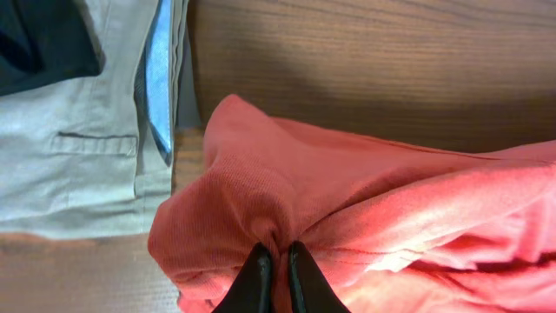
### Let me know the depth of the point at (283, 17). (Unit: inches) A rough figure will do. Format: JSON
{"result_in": 10}

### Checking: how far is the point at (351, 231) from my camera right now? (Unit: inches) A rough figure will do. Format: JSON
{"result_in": 6}

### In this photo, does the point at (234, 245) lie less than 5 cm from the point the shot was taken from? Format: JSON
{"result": false}

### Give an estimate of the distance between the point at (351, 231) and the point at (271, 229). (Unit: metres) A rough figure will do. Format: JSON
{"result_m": 0.08}

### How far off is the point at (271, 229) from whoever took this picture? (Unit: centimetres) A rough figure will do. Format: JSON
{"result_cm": 10}

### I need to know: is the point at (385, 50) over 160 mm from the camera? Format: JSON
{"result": true}

